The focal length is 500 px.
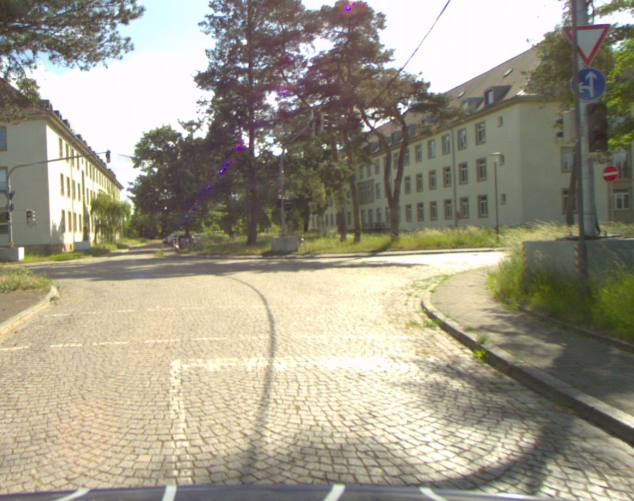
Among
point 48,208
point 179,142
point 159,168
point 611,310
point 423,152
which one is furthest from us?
point 423,152

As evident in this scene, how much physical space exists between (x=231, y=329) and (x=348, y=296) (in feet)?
15.8

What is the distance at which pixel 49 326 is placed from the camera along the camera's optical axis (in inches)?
333

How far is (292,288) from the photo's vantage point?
550 inches

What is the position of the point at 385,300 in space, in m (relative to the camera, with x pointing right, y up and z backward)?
(1.37, -1.11, -12.12)

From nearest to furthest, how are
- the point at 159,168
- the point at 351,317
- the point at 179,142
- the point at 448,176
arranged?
1. the point at 351,317
2. the point at 159,168
3. the point at 179,142
4. the point at 448,176

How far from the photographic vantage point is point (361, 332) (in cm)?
842

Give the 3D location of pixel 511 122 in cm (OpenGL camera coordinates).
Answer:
(1586, 1121, -4954)

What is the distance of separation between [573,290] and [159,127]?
47065mm

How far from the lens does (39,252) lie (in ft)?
121

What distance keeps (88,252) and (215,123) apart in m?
14.3

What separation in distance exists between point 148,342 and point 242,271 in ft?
40.0

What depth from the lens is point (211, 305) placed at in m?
10.6

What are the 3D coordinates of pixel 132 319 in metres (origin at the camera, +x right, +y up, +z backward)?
(-3.61, -1.37, -9.22)

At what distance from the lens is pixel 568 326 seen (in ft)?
26.7

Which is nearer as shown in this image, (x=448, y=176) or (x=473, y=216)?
(x=473, y=216)

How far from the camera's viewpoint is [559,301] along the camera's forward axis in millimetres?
9013

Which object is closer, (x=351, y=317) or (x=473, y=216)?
(x=351, y=317)

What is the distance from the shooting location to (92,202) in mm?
55347

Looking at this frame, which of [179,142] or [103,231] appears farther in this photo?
[103,231]

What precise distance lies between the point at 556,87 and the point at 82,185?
161 ft

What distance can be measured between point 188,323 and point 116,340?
5.13ft

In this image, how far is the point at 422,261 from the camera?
23.8 metres
